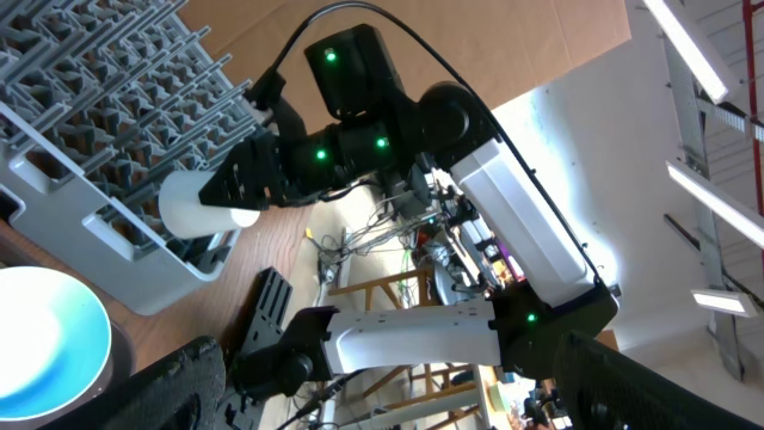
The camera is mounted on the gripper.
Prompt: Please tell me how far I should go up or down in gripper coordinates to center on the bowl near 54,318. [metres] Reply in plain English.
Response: The gripper should go 0.170 meters down.

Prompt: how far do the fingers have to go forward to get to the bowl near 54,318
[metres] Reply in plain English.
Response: Close to 0.206 meters.

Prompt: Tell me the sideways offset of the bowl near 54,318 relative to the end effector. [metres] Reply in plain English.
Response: Best guess: 0.307 meters to the left.

